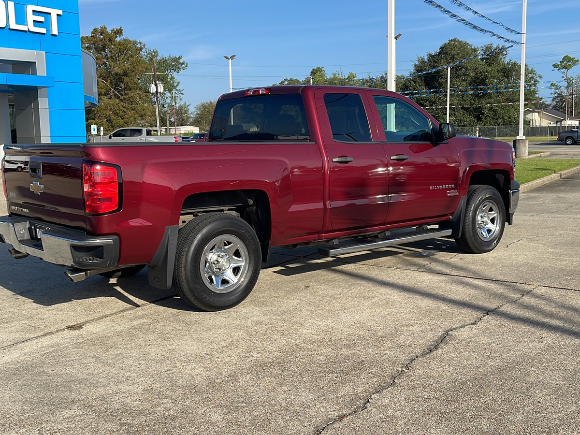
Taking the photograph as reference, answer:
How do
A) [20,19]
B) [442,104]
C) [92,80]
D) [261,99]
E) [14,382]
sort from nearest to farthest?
[14,382] < [261,99] < [20,19] < [92,80] < [442,104]

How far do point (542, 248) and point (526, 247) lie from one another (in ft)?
0.66

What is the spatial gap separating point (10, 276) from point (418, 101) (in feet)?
229

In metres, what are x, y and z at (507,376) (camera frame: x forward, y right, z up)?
(3.95, 1.37, -1.00)

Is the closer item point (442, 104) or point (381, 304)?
point (381, 304)

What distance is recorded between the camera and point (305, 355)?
4349 mm

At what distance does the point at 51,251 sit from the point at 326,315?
230 cm

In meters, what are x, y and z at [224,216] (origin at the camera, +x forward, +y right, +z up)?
(5.41, -0.57, 0.01)

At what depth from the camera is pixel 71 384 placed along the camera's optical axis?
389cm

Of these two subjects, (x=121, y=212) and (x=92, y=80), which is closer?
(x=121, y=212)

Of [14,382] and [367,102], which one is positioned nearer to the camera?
[14,382]

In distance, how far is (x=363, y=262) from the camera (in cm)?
743

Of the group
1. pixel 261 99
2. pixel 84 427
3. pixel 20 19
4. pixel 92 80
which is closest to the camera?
pixel 84 427

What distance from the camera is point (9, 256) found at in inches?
313

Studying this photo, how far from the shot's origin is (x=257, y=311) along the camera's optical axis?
5.47 metres

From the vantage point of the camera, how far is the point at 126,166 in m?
4.74

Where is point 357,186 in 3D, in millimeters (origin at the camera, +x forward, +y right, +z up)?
(6329, 684, 317)

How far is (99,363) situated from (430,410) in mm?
2222

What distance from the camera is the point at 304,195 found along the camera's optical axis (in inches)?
232

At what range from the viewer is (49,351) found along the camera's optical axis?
451 centimetres

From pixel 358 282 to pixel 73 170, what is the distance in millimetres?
3047

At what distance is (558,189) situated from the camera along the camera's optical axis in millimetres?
15797

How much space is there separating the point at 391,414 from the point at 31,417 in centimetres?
200
